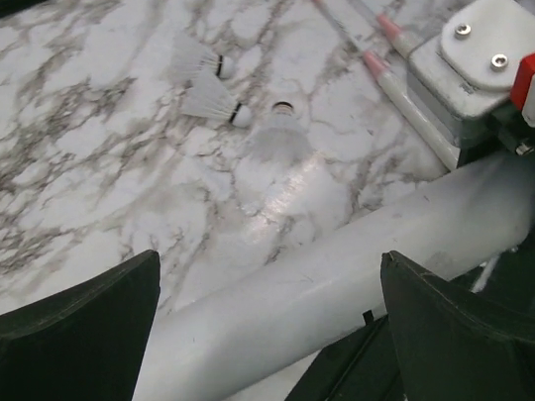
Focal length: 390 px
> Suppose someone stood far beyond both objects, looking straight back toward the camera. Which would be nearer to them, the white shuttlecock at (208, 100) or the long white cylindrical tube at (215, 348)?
the white shuttlecock
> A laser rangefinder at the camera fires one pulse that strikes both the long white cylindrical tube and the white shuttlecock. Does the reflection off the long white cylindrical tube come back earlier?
yes
